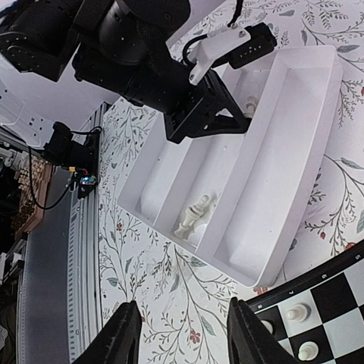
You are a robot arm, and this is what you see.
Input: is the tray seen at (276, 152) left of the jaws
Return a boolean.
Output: False
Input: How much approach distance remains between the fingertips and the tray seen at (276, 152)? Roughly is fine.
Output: 8 inches
